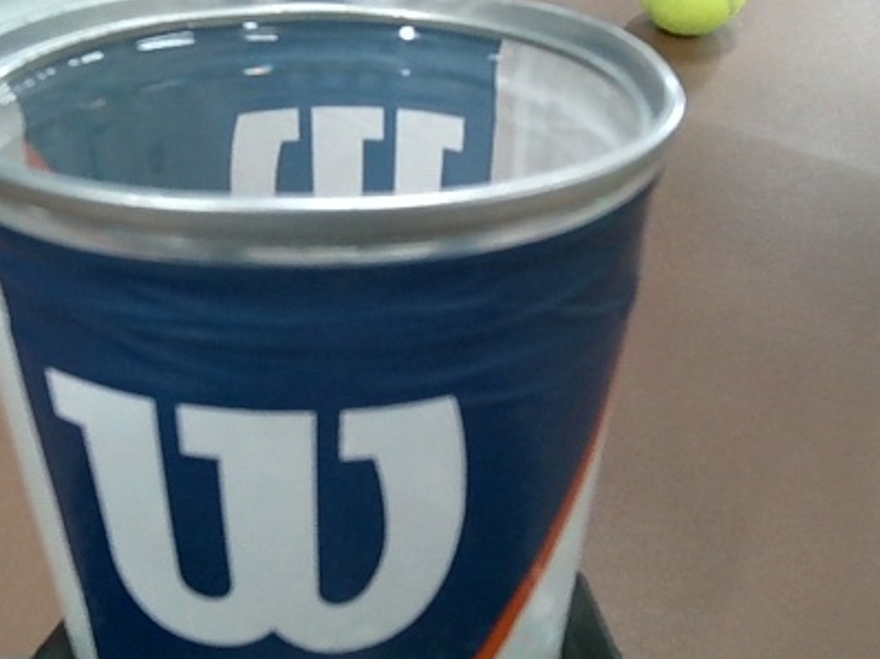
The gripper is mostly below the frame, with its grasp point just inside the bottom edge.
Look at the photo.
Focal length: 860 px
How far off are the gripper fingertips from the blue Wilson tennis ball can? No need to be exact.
approx. 11 cm

